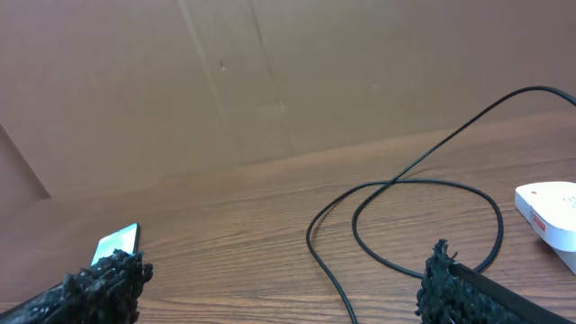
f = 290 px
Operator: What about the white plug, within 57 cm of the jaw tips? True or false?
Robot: True.
